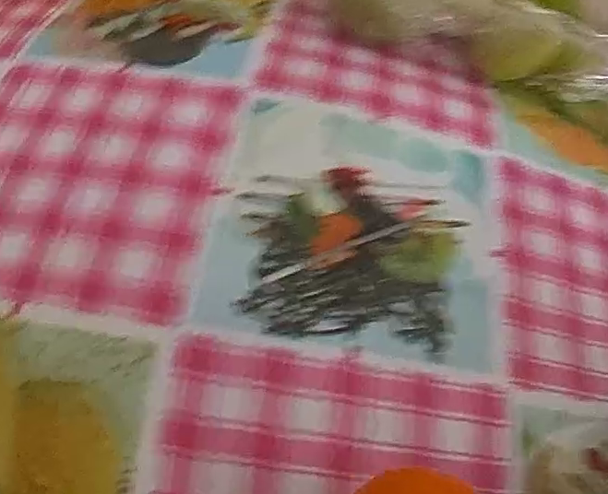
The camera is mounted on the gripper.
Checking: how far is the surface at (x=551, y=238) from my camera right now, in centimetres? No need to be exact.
Somewhere near 25 cm.

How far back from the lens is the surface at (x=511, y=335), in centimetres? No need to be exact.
It's roughly 22 cm from the lens.

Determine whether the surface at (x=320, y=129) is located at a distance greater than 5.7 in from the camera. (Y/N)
Y

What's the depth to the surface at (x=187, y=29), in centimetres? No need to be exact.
Roughly 29 cm from the viewpoint.

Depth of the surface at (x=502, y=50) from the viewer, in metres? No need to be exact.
Approximately 0.29 m.

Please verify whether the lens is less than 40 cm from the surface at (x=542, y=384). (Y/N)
Y

